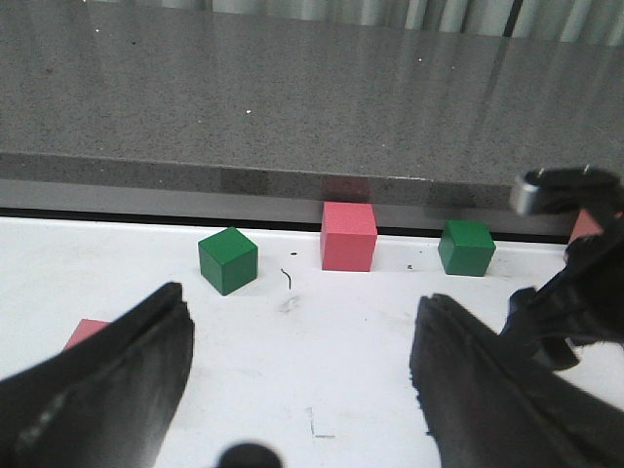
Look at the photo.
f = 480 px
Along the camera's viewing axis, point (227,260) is 51 centimeters out.
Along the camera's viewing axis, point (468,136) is 69 centimeters out.
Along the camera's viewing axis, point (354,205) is 59 centimeters out.
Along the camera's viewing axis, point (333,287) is 56 centimeters out.
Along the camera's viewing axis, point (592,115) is 78 centimeters out.
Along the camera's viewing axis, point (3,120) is 61 centimeters out.
